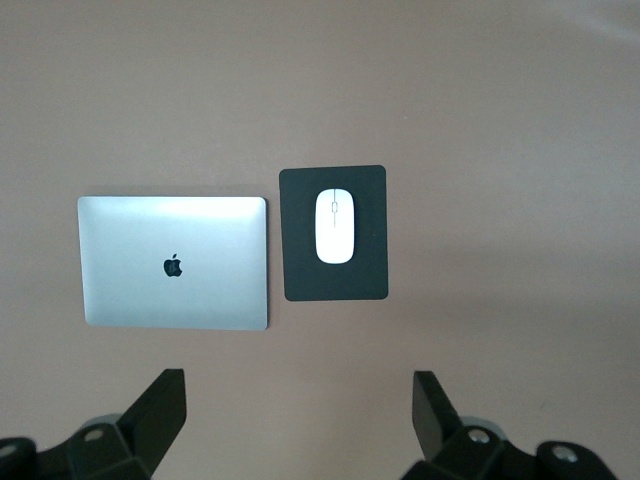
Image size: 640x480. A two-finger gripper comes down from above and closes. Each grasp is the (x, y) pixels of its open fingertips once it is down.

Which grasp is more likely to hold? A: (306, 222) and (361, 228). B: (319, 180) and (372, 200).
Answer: A

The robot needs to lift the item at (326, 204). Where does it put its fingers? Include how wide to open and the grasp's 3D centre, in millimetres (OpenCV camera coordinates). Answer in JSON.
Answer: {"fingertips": [[308, 226], [358, 226]], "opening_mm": 78, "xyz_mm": [16, -28, 602]}

